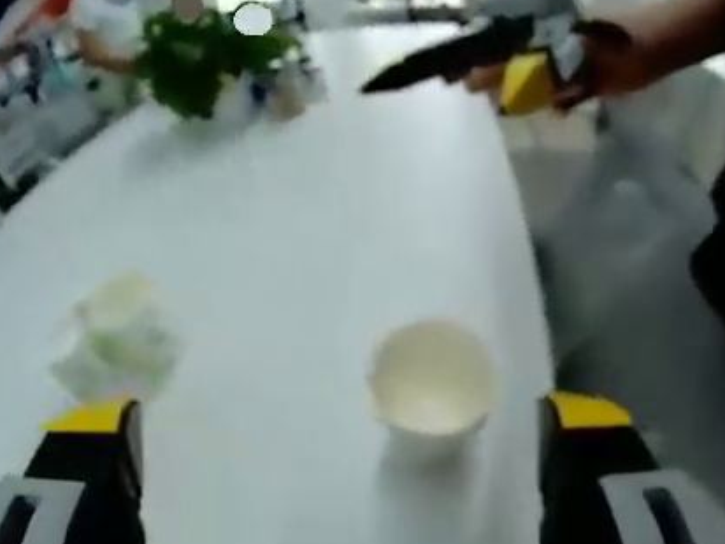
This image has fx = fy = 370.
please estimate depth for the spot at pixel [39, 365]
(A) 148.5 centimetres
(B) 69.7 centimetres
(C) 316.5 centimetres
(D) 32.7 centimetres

D

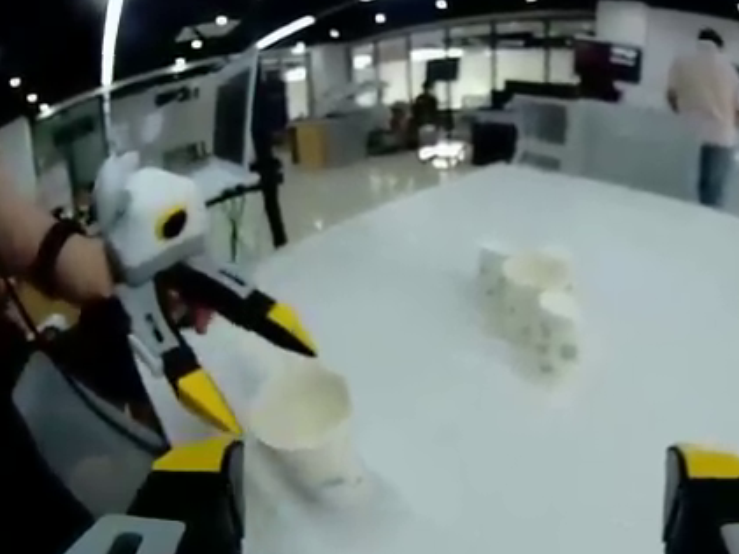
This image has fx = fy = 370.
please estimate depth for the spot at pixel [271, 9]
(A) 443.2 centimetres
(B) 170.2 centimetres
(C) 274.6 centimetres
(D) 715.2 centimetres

A

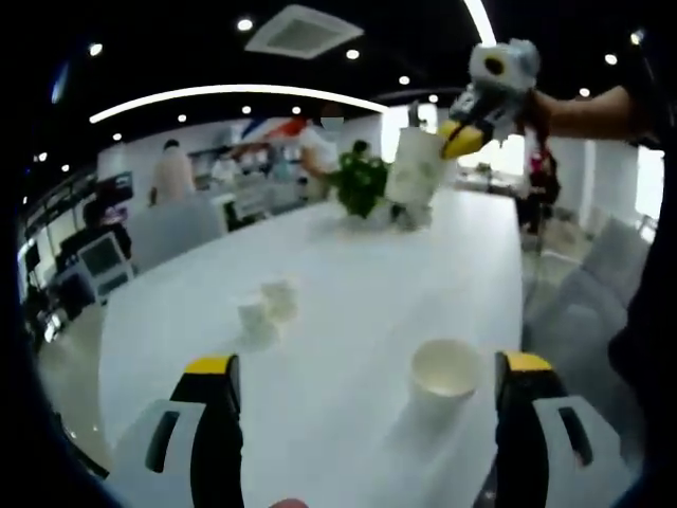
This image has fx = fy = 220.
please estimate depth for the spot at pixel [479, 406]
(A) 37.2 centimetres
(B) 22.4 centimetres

B

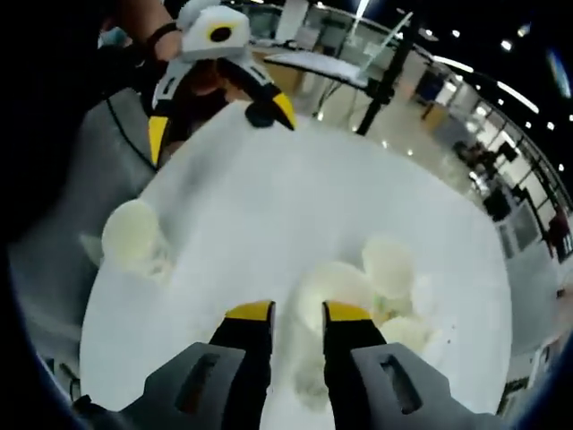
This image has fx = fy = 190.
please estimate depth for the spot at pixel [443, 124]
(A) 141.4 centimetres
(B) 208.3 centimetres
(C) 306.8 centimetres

C

